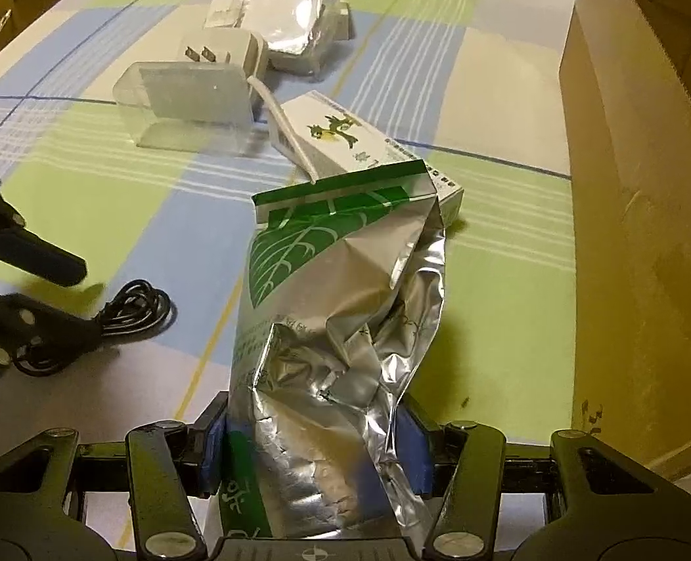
Find the distance between the surface at 615,228 and the camera. (in cm)
Answer:
Around 18.7 centimetres.
what is the distance from camera to the surface at 216,237 minus the distance to the surface at 565,457
(in cm)
Answer:
Estimated 18.4 centimetres.
What depth would a depth sensor at the camera report for the surface at 577,448? (in cm)
Answer:
I'd estimate 8.1 centimetres.
What's farther from the viewpoint: the surface at 527,215 or the surface at 359,357?
Answer:
The surface at 527,215 is further.
What depth does the camera see the surface at 524,118 at? (in cm)
Answer:
Approximately 31.7 centimetres.
Say how far the surface at 615,228 is from the surface at 524,118. (in cm)
Answer:
The distance is about 15.9 centimetres.
What's the as-the-crow-flies distance from the surface at 527,215 to the surface at 577,448? (in cm)
Answer:
Looks like 20.8 centimetres.
